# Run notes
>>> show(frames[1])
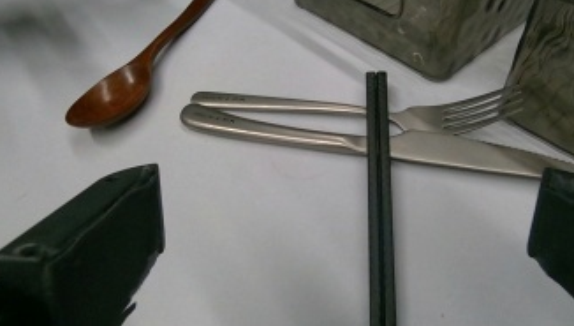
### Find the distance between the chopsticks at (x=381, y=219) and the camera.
175 mm

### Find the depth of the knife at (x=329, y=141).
208 mm

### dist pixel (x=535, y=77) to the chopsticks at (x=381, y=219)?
102 mm

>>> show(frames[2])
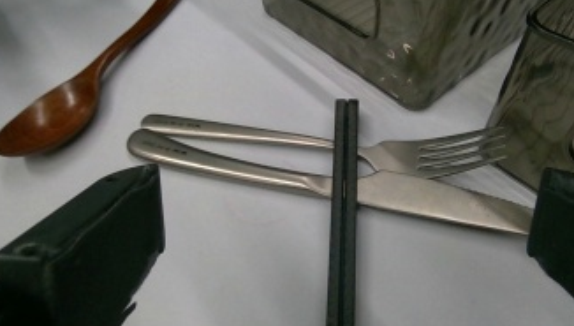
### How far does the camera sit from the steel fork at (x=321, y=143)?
198 mm

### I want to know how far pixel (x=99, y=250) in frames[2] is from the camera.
66 mm

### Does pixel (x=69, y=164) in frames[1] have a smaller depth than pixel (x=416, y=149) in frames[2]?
no

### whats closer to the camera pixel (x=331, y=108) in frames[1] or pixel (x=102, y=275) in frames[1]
pixel (x=102, y=275) in frames[1]

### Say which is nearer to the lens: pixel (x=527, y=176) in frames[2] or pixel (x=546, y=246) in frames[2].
pixel (x=546, y=246) in frames[2]

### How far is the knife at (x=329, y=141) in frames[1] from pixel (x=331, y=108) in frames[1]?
26 mm

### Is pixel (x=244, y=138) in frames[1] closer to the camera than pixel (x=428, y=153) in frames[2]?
no

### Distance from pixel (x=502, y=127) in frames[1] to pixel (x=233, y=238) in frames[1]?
154 mm

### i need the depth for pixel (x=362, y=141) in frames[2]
200 mm

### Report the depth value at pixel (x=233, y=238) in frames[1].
187 mm

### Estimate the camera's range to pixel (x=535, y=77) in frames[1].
176 mm

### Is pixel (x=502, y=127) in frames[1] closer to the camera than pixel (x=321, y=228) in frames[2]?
no

